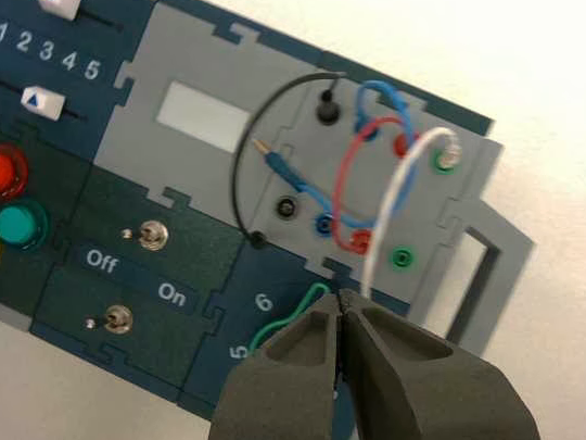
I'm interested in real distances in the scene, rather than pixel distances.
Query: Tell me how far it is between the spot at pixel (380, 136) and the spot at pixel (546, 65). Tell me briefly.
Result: It's about 6.2 inches.
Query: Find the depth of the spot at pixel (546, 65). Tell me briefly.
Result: 12.4 inches, roughly.
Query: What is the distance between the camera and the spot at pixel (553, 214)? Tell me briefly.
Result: Its depth is about 12.6 inches.
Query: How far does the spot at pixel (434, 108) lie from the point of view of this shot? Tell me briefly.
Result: 9.7 inches, roughly.
